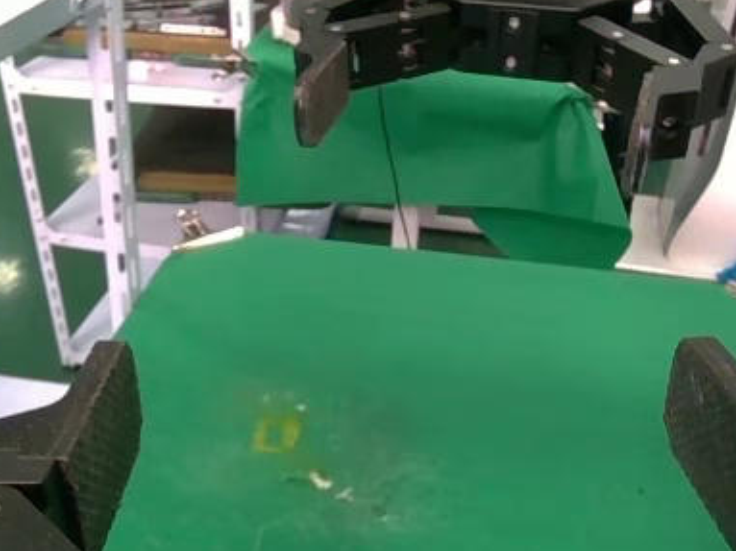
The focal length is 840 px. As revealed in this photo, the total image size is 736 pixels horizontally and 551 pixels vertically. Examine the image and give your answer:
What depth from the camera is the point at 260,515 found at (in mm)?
526

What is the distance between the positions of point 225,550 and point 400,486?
0.125 m

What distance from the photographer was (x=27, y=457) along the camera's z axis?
116 mm

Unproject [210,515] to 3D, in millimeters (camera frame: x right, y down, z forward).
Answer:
(-101, 153, 523)

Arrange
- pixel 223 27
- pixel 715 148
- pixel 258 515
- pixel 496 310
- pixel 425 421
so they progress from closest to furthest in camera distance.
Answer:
1. pixel 258 515
2. pixel 425 421
3. pixel 496 310
4. pixel 223 27
5. pixel 715 148

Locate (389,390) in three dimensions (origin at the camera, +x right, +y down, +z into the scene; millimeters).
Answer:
(16, 90, 647)

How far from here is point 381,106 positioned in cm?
137.0

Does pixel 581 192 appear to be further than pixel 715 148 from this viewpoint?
No

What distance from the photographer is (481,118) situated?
4.571ft

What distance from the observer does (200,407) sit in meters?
0.613

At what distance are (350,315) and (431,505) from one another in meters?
0.231

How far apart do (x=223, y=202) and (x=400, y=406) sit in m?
1.408

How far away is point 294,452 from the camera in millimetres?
580

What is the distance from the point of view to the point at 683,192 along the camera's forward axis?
2.091 meters

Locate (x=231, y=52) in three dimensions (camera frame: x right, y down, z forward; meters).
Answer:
(-0.267, -0.433, 1.636)

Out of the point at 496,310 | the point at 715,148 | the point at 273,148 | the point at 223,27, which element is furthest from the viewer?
the point at 715,148

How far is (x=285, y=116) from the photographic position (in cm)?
136.7

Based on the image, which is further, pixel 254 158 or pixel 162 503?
pixel 254 158

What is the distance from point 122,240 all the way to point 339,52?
0.467 meters

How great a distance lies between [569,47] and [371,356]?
15.99 inches

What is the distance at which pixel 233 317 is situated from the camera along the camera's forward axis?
721mm

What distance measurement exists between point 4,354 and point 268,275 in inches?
53.79

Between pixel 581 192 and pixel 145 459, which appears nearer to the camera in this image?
pixel 145 459
